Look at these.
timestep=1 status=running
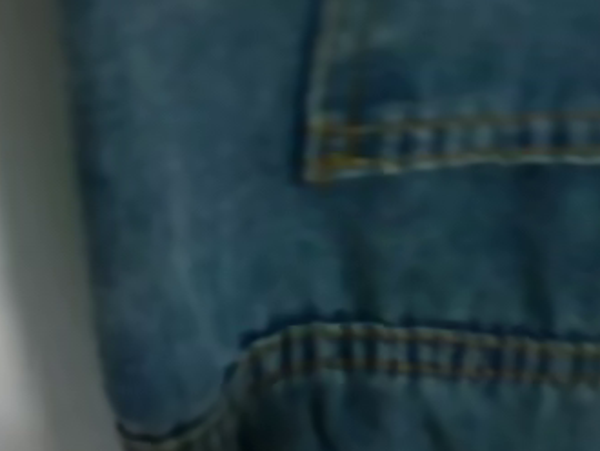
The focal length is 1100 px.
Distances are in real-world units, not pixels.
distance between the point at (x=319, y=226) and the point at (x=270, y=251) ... 0.9 cm
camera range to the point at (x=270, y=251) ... 18.6 cm
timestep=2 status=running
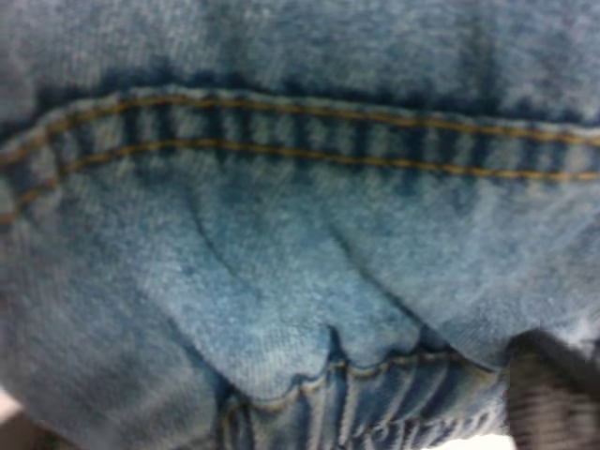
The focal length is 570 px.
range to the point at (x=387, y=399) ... 12.5 cm
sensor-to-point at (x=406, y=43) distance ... 7.6 cm
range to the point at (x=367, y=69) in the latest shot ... 7.8 cm
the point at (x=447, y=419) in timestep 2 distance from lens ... 13.9 cm
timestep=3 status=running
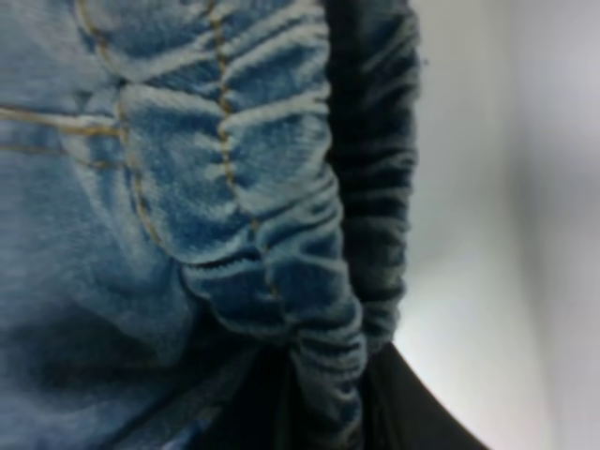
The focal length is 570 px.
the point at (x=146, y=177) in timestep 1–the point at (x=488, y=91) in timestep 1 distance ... 6.0 cm
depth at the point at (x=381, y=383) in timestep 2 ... 12.1 cm
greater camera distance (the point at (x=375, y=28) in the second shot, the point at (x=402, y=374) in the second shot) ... The point at (x=402, y=374) in the second shot
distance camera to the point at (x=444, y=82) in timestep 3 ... 22.5 cm
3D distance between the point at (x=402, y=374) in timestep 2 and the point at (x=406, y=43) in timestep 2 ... 7.3 cm
